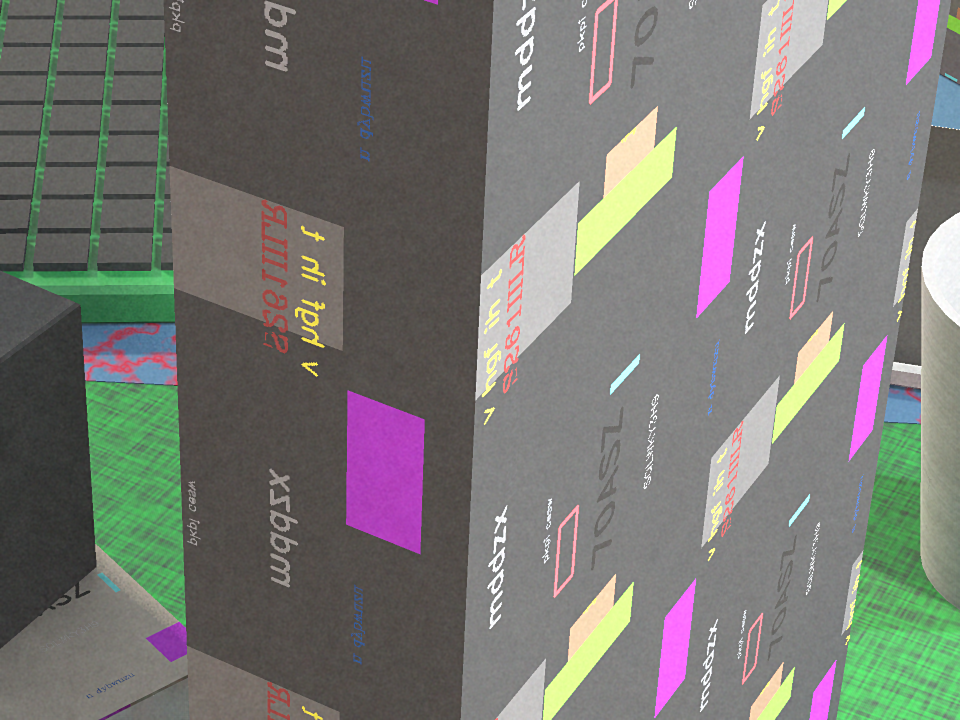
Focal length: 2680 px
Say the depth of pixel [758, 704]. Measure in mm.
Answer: Roughly 596 mm.
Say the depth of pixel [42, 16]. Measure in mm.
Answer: Roughly 922 mm.
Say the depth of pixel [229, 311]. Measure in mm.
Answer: Roughly 411 mm.
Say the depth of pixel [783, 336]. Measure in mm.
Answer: Roughly 521 mm.
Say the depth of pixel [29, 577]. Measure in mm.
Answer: Roughly 641 mm.
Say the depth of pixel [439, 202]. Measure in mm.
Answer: Roughly 378 mm.
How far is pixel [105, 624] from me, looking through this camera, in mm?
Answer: The camera is 650 mm from pixel [105, 624].
